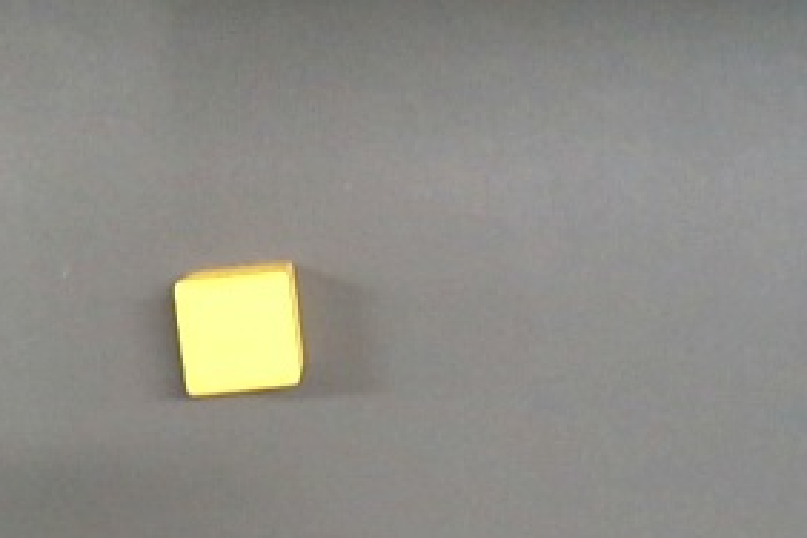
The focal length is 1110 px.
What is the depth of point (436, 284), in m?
0.524
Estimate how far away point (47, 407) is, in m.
0.542
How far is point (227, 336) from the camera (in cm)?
48.0
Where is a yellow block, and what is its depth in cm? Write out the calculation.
Position in the image: (236, 310)
Edges: (233, 270), (246, 389)
Apparent span = √((246 - 233)² + (389 - 270)²) = 120 px
Real span ≈ 5.2 cm
Distance from the camera = focal length × real span / apparent span = 1110 × 5.2 / 120 = 48.1 cm
